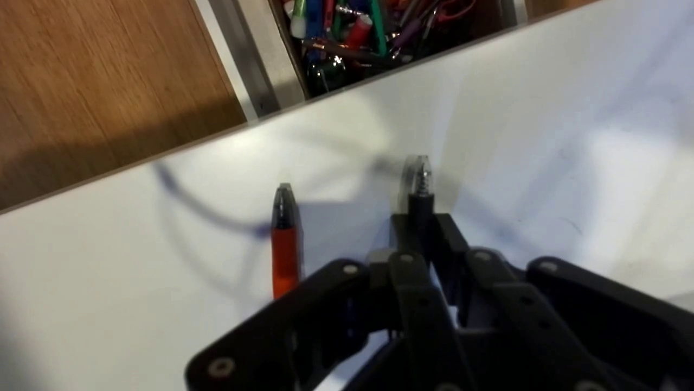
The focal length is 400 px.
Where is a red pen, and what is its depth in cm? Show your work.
Location: (284, 260)
Edge pixels: (271, 241), (297, 240)
Size in pixels = sqrt((297 - 271)^2 + (241 - 240)^2) = 26 px
True size ≈ 1.0 cm
Distance from the camera = focal length * true size / size in pixels = 400 * 1.0 / 26 = 15.4 cm
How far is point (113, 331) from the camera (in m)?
0.173
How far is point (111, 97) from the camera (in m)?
0.813
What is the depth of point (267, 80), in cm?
50.6
